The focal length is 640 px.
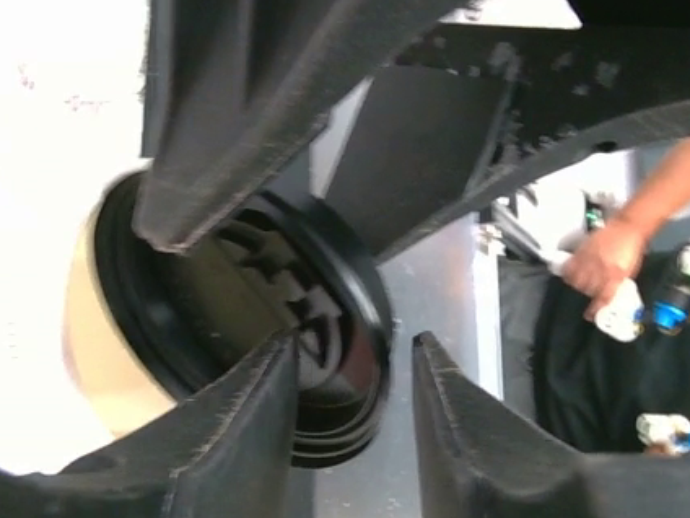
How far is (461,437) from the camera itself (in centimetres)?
8.4

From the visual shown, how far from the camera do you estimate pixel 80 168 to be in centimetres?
29.3

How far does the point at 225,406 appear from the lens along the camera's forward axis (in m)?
0.10

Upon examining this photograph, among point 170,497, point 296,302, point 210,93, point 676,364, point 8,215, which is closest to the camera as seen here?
point 170,497

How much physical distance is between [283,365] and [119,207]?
2.71 inches

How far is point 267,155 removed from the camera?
11.5 centimetres

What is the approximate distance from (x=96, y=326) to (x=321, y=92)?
87mm

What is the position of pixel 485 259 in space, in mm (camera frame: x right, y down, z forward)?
(187, 1, 834)

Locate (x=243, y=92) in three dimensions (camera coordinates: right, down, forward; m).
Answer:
(-0.018, -0.030, 0.115)

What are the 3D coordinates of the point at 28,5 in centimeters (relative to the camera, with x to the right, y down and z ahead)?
(-13.5, -10.8, 27.8)

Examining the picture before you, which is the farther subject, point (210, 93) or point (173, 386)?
point (173, 386)

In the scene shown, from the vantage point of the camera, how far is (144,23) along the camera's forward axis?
33.6cm

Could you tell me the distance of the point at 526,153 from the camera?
139 mm

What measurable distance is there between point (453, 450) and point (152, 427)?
43 millimetres

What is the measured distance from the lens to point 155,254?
16.9 centimetres

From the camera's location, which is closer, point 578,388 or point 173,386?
point 173,386

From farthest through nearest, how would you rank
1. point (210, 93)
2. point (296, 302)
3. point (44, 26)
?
point (44, 26) → point (296, 302) → point (210, 93)

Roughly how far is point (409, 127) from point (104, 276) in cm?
8.3

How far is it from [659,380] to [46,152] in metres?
0.91

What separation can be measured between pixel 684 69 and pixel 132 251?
0.13 metres

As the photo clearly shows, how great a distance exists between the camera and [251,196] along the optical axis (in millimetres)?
123

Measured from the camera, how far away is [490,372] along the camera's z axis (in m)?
0.80
